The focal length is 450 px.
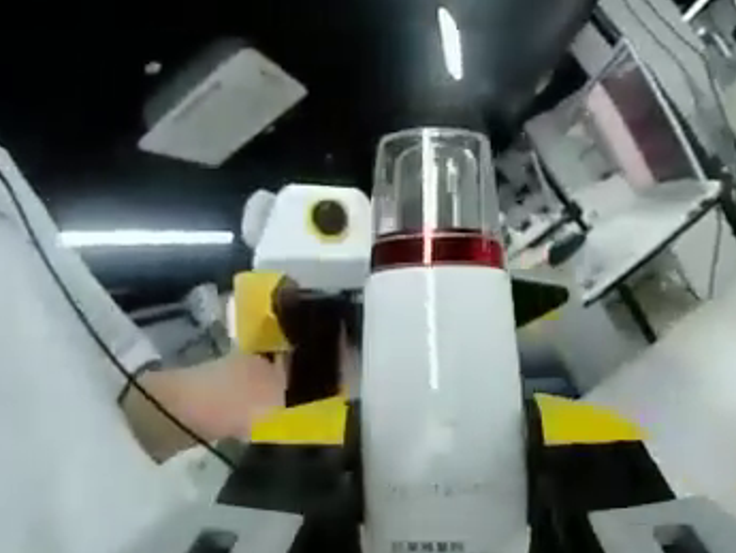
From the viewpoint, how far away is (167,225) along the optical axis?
13.578ft

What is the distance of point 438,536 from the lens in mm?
86

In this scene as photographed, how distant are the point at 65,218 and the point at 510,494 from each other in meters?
3.85

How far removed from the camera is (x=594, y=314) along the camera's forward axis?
5.818ft

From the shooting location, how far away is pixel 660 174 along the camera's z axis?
0.62 m

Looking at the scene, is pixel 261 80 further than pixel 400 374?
Yes

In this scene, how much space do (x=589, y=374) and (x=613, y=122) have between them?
4.452 feet

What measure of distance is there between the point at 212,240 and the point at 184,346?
1.39 metres

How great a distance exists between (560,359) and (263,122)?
254.7cm

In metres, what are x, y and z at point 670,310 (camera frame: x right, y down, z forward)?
(1.261, 0.192, 1.608)

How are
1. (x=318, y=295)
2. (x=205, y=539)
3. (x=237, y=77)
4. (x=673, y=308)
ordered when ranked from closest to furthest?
(x=205, y=539) < (x=318, y=295) < (x=673, y=308) < (x=237, y=77)

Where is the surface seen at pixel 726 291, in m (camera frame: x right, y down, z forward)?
(0.495, 0.042, 0.491)

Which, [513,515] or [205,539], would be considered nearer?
[205,539]

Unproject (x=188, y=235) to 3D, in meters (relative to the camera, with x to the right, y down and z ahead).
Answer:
(-1.860, -0.355, 4.415)

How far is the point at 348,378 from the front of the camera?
0.24m

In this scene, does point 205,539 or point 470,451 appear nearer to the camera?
point 205,539

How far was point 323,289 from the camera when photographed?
0.25m

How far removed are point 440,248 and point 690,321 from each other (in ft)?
1.93

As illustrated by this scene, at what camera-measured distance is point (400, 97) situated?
12.330 feet

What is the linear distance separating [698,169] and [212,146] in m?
3.16

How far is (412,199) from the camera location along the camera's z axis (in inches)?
4.56

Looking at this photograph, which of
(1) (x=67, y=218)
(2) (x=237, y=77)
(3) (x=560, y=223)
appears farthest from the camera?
(1) (x=67, y=218)

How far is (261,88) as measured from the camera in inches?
105.76
